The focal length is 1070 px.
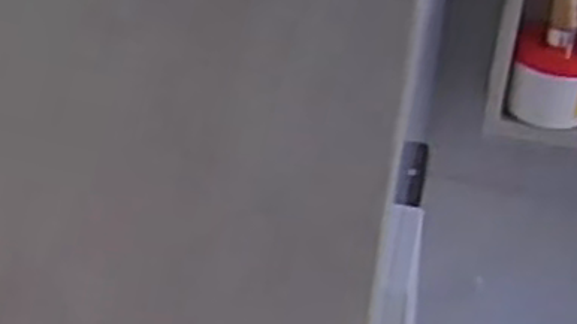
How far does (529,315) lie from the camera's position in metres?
1.31

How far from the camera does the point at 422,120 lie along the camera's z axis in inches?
42.62

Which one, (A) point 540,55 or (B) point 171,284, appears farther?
(A) point 540,55

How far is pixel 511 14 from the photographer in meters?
0.95

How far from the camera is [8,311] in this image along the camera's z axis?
0.45m

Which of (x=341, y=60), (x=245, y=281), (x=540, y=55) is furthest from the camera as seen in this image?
(x=540, y=55)

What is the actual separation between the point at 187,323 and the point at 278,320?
0.123ft

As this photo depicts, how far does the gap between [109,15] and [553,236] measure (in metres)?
0.95

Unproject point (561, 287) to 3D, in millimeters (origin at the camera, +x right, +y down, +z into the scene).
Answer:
(328, 151, 1276)

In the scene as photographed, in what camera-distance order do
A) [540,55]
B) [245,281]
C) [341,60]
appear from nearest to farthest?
1. [341,60]
2. [245,281]
3. [540,55]

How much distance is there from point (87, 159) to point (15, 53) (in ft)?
0.15

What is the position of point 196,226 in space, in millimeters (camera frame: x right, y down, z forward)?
(-35, 24, 407)

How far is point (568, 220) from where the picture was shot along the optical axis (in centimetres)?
122.7

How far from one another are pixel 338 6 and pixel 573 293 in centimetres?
99.3

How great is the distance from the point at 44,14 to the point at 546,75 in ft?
2.16

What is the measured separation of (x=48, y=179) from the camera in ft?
1.36

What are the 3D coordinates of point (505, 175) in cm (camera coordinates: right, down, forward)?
(24.6, 1.5, 121.1)

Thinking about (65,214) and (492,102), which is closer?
(65,214)

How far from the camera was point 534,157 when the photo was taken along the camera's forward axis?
1178mm

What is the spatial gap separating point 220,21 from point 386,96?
6.2 cm

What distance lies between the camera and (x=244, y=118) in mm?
384

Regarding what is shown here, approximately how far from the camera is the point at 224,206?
1.313 feet

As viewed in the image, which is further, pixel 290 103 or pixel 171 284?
pixel 171 284
